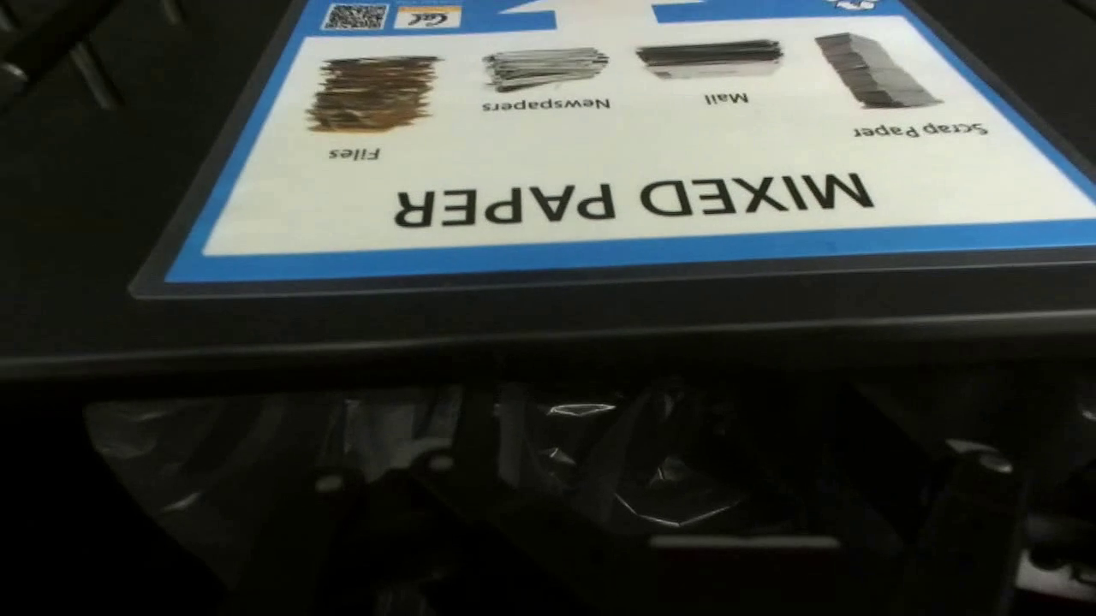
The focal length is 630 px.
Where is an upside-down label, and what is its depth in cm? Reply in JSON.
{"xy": [598, 145], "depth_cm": 21.9}
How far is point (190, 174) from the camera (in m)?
0.210
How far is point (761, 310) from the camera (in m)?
0.167
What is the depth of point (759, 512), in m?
0.513
